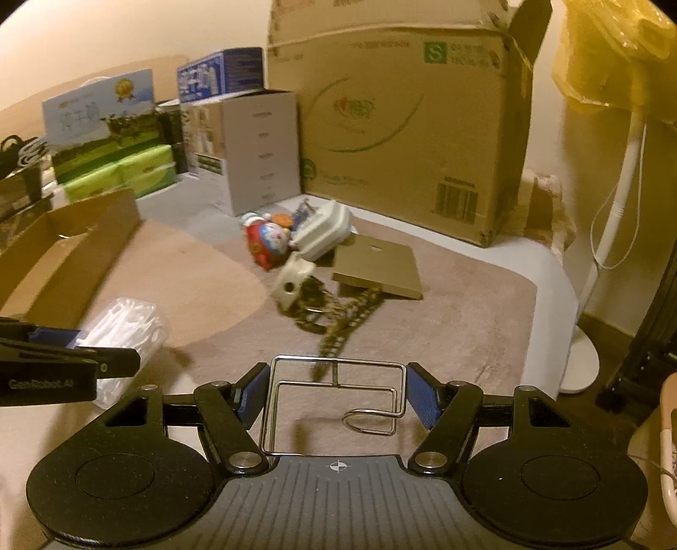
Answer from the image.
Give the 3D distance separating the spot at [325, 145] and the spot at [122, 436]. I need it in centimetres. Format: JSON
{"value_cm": 47.0}
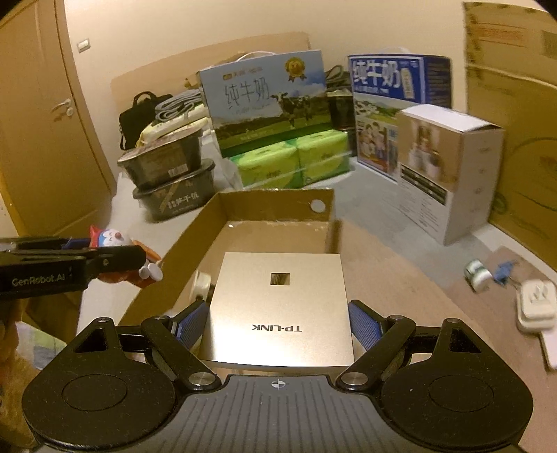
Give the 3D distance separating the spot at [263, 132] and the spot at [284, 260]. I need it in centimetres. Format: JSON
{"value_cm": 43.7}
